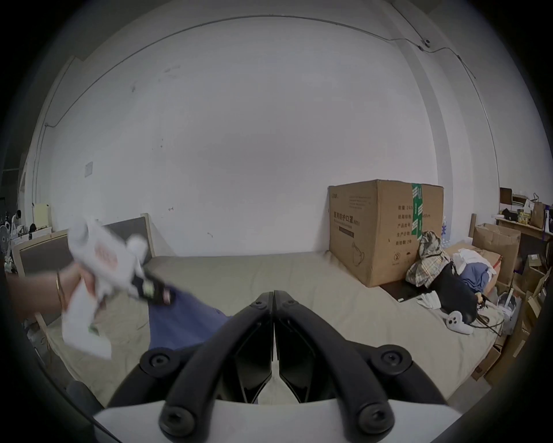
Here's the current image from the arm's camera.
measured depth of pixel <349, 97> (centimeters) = 106.0
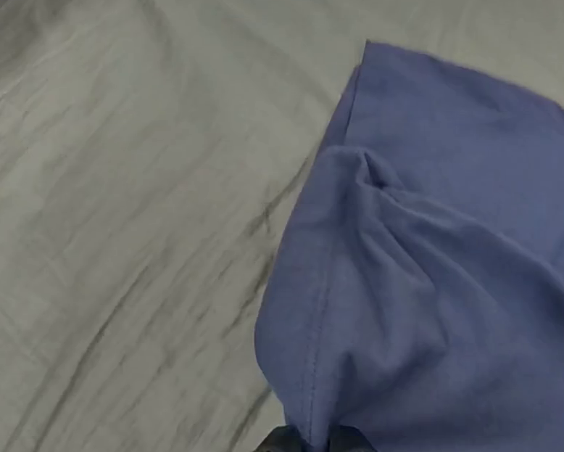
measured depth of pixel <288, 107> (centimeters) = 26.8
